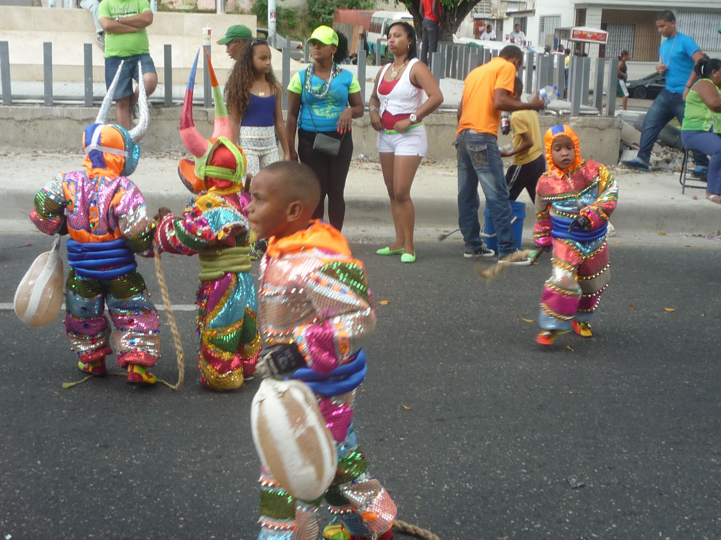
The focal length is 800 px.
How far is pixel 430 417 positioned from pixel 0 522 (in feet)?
6.44

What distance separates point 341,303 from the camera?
91.3 inches

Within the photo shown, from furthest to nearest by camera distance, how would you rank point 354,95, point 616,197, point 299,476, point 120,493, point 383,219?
point 383,219
point 354,95
point 616,197
point 120,493
point 299,476

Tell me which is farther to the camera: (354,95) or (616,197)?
(354,95)

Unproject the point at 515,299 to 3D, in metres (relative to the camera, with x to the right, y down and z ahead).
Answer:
(1.16, 0.22, 5.97)

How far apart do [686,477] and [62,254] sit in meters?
5.28

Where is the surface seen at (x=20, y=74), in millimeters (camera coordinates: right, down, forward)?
(-5961, -3436, 14008)

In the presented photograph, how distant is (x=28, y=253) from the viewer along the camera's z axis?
6.73m

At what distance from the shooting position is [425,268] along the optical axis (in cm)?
675

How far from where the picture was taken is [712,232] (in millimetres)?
8297

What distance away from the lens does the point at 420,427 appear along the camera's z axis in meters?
3.84

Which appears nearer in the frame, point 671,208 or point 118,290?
point 118,290

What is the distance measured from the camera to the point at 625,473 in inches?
135

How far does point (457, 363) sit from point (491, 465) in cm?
123

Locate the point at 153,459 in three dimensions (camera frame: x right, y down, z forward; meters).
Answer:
(-0.90, 0.83, 3.48)

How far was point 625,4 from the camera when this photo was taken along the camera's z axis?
38.6m

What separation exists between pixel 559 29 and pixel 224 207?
87.7 feet

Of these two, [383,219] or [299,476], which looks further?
[383,219]

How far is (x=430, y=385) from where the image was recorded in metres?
4.35

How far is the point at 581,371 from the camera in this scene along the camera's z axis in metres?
4.60

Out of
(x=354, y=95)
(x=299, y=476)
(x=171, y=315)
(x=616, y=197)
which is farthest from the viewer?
(x=354, y=95)

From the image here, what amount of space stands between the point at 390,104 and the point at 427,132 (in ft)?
11.6

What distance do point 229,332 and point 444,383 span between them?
3.99 ft
